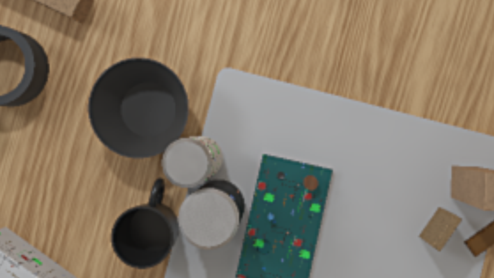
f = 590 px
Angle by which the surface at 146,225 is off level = 0°
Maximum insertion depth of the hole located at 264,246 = 0.6 centimetres
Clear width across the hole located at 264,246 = 1.9 centimetres
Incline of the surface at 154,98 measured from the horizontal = 0°
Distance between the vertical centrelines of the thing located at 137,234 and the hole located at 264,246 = 14.3 centimetres
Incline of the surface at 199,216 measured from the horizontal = 0°
